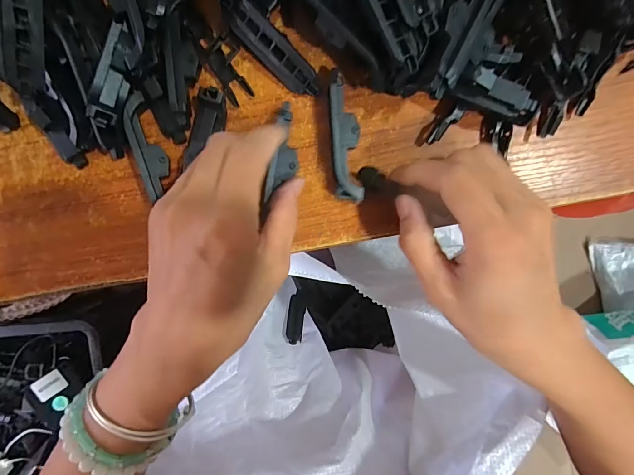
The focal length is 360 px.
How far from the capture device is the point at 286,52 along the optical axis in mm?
207

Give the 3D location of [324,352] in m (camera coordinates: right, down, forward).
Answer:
(0.008, 0.123, 0.385)

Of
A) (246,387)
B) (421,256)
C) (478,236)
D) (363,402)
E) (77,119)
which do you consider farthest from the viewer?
(246,387)

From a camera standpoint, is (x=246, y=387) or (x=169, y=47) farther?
(x=246, y=387)

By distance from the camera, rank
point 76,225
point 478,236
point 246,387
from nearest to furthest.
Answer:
point 478,236 → point 76,225 → point 246,387

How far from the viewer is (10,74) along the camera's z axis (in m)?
0.192

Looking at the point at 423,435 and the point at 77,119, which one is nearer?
the point at 77,119

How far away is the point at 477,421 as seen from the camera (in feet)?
0.948

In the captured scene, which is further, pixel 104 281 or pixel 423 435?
pixel 423 435

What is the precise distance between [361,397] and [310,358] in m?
0.079

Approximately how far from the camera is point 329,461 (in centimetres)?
25.5

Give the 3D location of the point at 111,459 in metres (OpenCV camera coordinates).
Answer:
(-0.112, 0.121, 0.197)

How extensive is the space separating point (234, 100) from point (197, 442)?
0.906 feet

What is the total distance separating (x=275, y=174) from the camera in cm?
21.3

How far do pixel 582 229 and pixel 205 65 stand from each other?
2.856ft

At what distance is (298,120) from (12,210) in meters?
0.190

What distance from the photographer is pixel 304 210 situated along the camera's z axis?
0.743 feet

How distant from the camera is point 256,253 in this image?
16.4 cm

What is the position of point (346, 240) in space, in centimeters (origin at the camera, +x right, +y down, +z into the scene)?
(1.9, 0.2, 22.8)

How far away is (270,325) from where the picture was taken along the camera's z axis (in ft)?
1.245

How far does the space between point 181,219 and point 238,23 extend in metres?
0.124

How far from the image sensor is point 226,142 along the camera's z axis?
0.170 m

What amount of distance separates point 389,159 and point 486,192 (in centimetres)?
7.3
